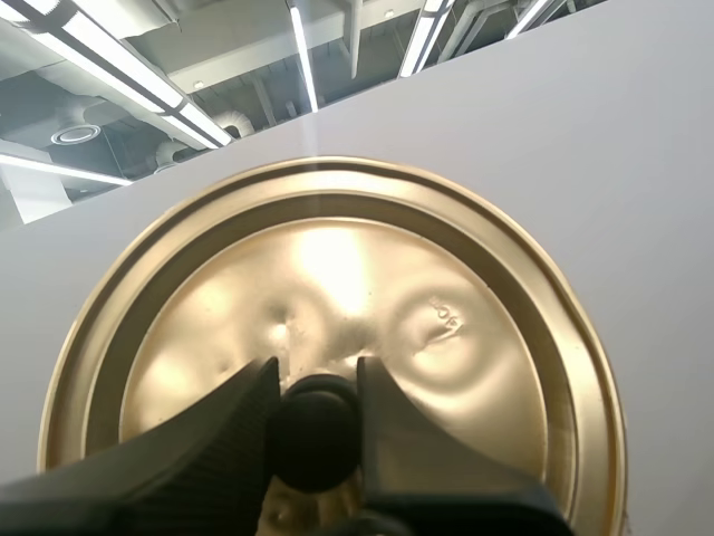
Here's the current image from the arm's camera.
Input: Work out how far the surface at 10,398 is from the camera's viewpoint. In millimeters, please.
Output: 307 mm.
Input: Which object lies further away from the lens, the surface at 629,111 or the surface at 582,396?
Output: The surface at 629,111.
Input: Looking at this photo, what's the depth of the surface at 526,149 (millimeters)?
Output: 356 mm.
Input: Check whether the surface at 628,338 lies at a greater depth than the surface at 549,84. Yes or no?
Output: No.
